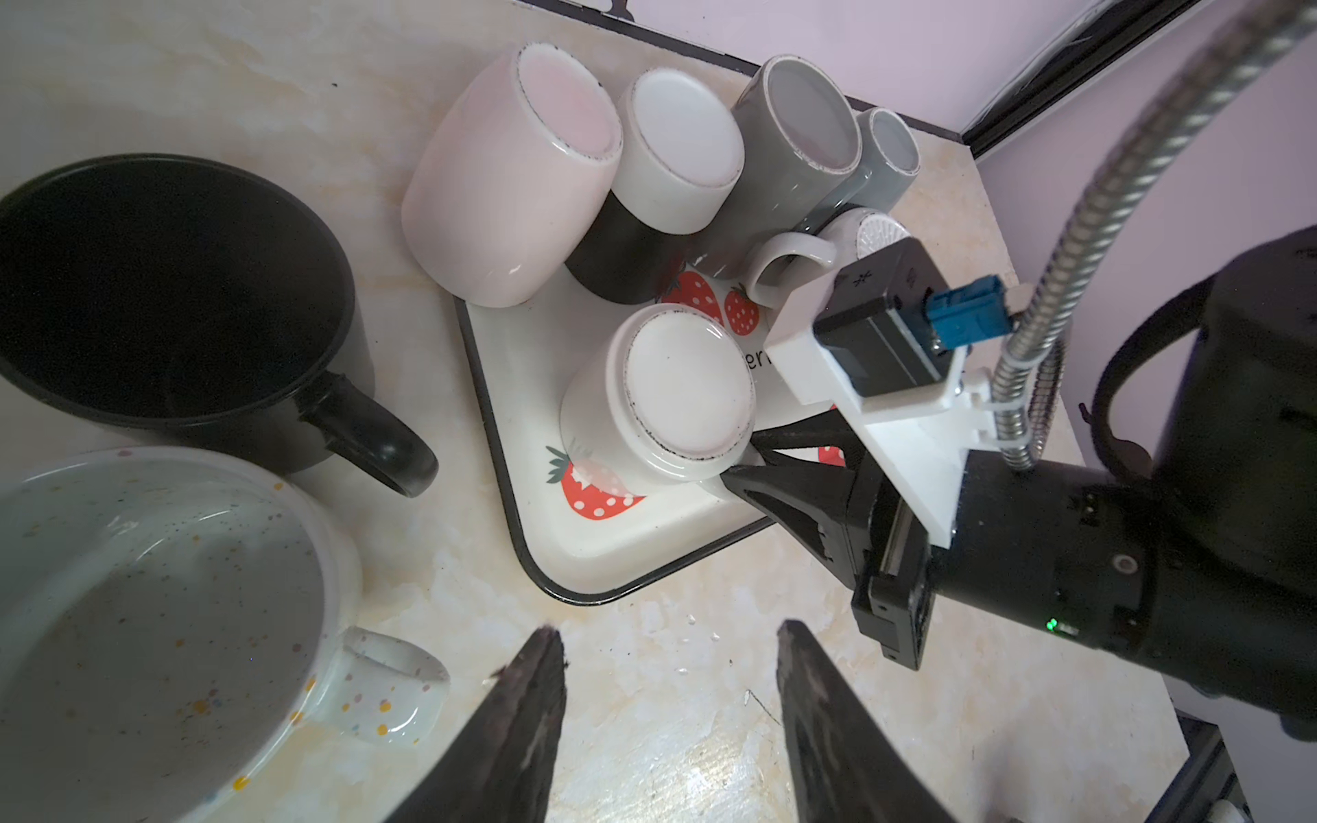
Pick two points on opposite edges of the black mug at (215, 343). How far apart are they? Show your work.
Physical size: about 7.9 cm
Opposite edges: (188, 441), (263, 178)
Size in the image = sqrt((263 - 188)^2 + (441 - 178)^2) = 273 px
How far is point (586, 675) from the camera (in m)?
0.242
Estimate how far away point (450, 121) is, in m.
0.195
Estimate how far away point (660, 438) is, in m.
0.200
